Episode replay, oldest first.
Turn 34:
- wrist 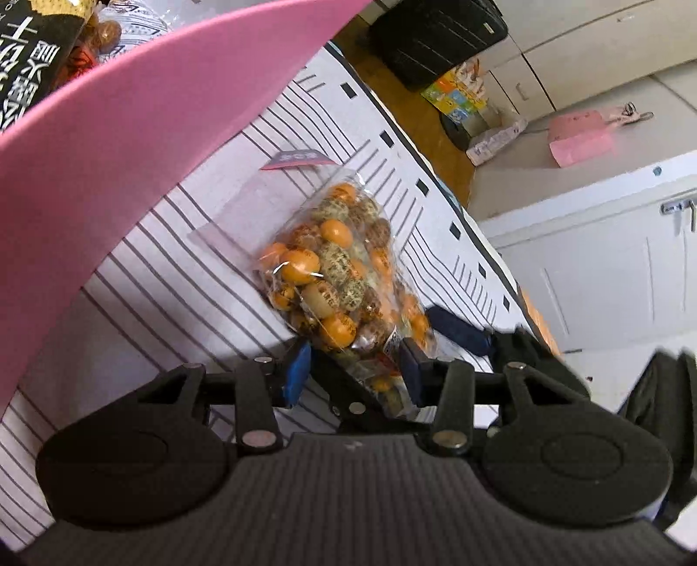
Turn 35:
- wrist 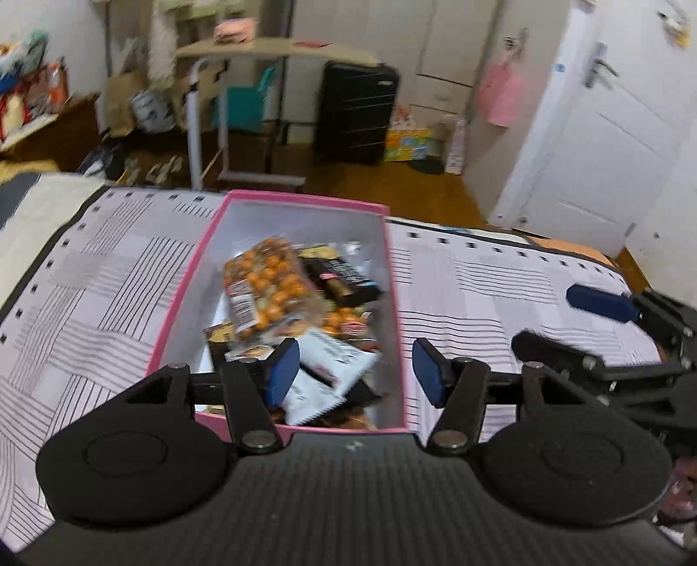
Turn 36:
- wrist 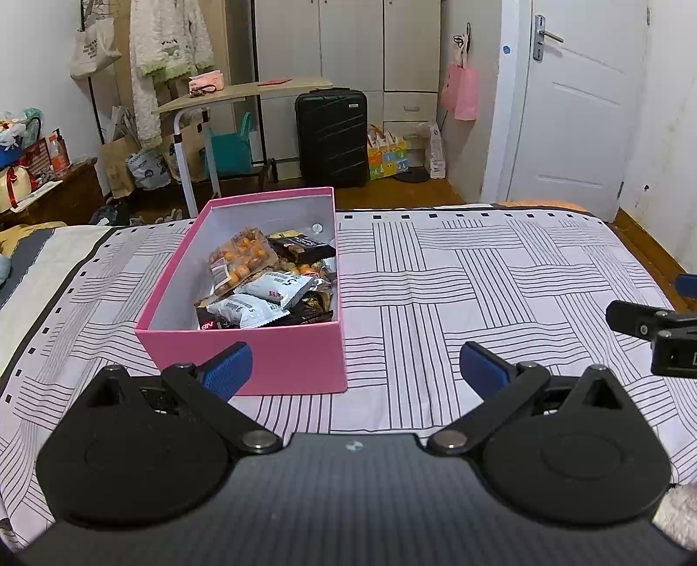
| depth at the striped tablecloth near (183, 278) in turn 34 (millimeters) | 131 |
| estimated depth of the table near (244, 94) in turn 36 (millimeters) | 828 |
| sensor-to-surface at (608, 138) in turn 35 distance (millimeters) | 1040 |
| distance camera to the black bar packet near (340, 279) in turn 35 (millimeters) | 350 |
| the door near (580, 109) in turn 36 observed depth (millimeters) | 1122 |
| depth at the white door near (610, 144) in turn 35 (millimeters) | 1058 |
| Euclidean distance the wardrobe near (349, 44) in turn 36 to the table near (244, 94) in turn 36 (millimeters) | 955 |
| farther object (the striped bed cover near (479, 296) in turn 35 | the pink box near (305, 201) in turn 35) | striped bed cover |
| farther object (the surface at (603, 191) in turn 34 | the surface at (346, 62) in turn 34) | surface at (603, 191) in turn 34 |
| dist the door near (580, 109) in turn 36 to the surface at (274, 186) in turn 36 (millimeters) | 1668 |
